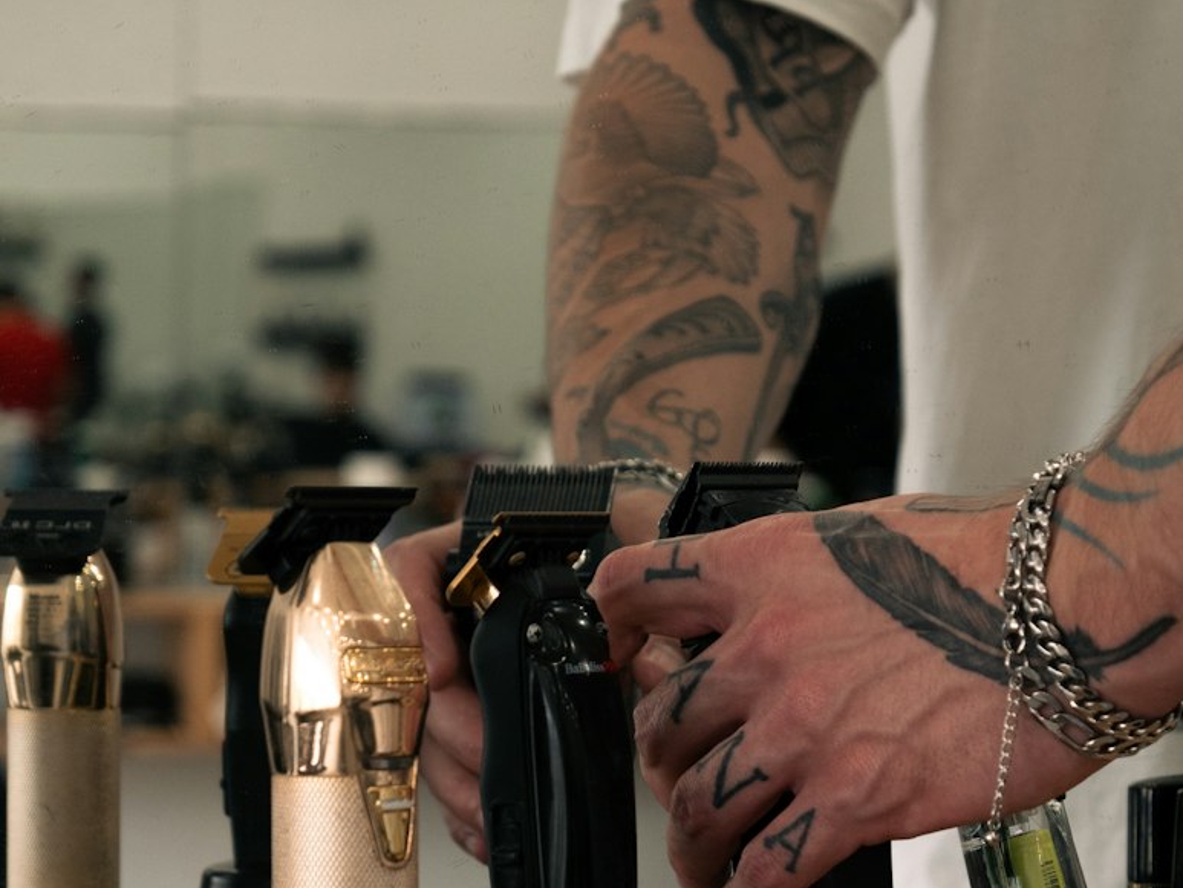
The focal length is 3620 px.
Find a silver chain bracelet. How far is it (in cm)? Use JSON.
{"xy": [1050, 651], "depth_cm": 103.1}
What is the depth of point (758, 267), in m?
1.292
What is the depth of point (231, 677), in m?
1.217
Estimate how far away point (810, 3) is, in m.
1.283
